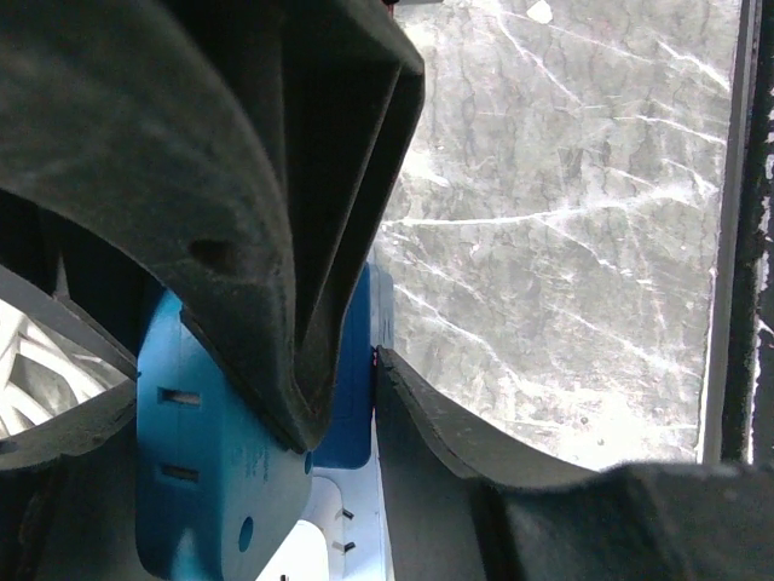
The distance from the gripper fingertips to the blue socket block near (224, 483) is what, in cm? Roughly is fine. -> Approximately 7cm
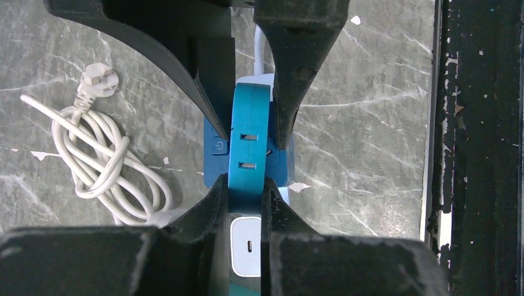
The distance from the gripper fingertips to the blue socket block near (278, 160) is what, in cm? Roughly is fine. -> Approximately 2cm
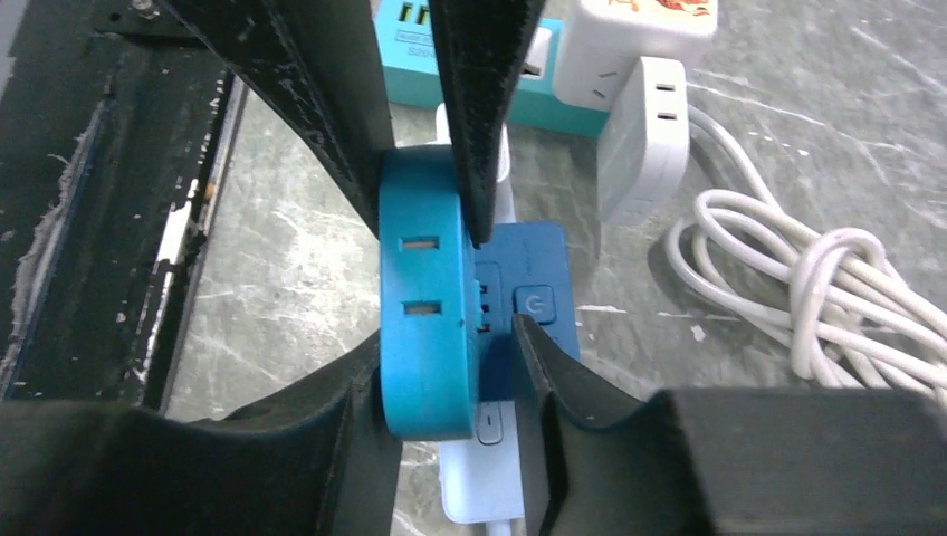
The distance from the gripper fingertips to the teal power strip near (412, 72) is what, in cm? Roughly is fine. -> Approximately 16cm
